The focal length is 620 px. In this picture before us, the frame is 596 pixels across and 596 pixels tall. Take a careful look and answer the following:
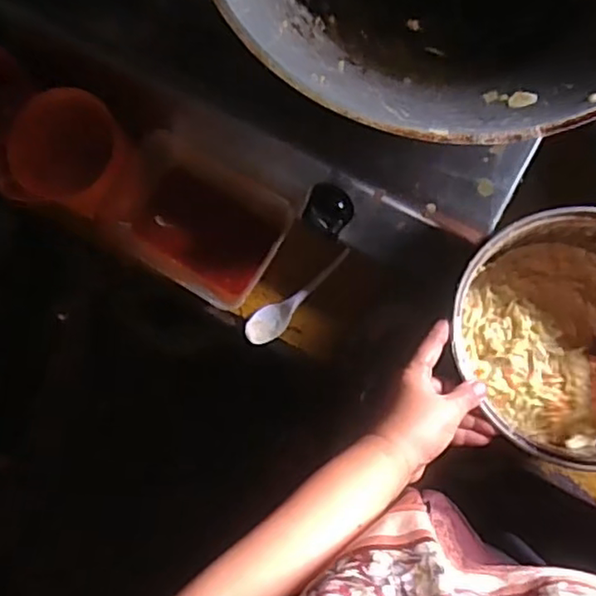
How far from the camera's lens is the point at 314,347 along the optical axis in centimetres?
64.3

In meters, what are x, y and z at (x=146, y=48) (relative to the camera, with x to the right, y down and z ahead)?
(-0.150, -0.248, 0.611)

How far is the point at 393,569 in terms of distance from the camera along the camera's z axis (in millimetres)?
332

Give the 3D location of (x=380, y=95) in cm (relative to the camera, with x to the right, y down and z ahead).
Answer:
(6.2, -15.2, 46.2)

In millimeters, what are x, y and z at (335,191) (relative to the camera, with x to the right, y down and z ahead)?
(35, -99, 572)

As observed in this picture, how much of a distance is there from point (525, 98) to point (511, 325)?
210mm

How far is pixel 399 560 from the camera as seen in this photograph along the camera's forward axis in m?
0.34

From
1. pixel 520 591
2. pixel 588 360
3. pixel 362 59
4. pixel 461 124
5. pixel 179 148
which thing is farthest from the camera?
pixel 179 148

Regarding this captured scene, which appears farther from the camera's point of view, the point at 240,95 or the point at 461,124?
the point at 240,95

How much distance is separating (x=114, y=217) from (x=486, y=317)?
0.38m

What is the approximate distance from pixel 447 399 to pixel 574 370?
167 millimetres

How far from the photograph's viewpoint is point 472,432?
505 mm

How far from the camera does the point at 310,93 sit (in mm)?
417

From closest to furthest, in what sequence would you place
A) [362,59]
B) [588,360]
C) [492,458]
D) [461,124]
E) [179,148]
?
[461,124]
[362,59]
[588,360]
[179,148]
[492,458]

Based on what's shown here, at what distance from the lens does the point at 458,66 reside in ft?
1.62

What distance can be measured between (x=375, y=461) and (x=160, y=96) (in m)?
0.41

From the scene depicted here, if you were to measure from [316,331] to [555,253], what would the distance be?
24.6 cm

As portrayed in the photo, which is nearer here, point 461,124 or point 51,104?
point 461,124

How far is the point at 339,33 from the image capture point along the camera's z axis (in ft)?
1.65

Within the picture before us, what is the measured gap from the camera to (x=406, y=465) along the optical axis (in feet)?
1.44

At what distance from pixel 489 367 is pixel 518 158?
0.619 ft

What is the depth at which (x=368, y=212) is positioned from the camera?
57.3 centimetres

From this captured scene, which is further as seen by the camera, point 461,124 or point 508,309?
point 508,309
